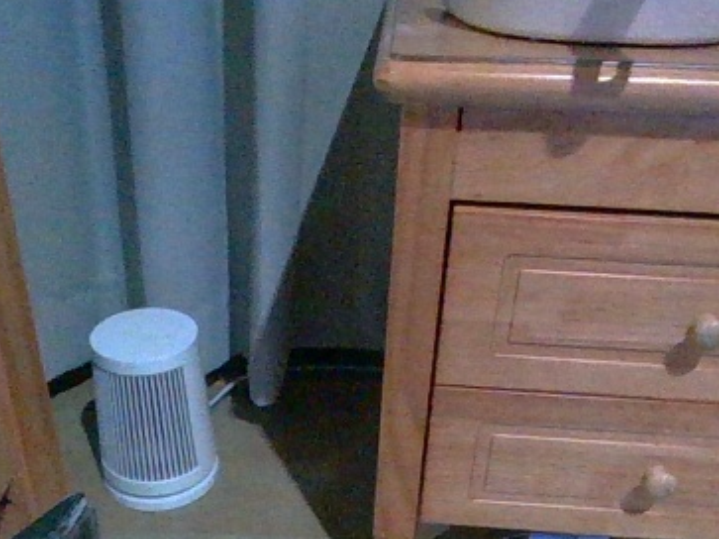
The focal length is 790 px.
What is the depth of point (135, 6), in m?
0.763
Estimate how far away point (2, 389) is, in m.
0.532
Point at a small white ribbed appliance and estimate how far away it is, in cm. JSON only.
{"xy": [157, 452], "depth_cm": 85.5}
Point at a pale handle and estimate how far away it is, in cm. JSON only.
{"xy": [708, 331], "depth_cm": 56.6}
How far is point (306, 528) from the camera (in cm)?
85.4
